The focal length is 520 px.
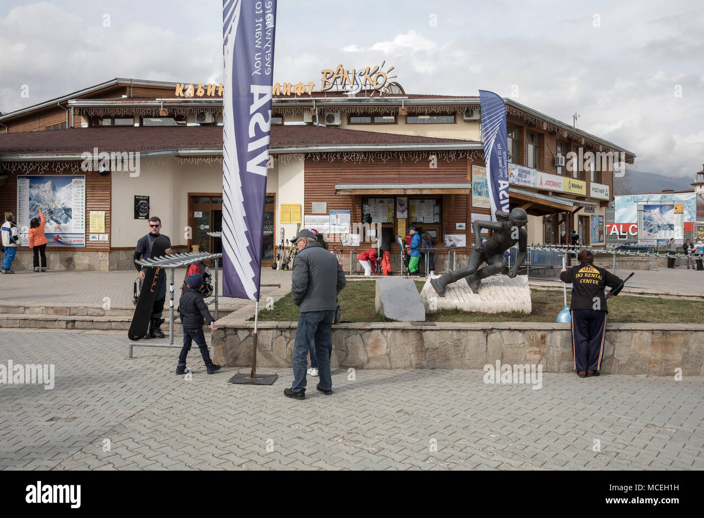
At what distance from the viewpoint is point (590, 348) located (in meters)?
6.82

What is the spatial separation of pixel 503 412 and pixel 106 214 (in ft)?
53.6

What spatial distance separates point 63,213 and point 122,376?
13.7m

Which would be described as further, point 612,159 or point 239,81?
point 612,159

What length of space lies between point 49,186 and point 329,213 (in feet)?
31.8

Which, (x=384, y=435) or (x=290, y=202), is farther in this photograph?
(x=290, y=202)

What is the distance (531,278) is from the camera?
15568 millimetres

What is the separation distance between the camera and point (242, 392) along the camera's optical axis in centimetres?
591

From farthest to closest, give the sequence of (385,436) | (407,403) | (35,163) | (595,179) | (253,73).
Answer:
(595,179) → (35,163) → (253,73) → (407,403) → (385,436)

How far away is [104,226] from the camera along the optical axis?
17.9 m

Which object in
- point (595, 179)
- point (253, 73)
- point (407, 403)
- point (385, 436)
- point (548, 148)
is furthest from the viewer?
point (595, 179)

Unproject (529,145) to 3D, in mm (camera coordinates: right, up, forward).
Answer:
(9527, 6077, 27961)

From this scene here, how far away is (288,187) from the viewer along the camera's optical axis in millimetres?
19250

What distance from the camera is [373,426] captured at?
4856mm

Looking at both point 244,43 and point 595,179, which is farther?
point 595,179

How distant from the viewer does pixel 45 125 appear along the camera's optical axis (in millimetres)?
30443

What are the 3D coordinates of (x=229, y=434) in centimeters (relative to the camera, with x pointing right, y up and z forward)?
(-108, -154, 458)

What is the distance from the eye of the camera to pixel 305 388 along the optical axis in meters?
5.67

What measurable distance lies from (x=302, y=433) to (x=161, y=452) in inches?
46.6

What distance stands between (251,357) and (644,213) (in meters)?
51.8

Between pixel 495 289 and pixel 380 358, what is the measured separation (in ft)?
9.64
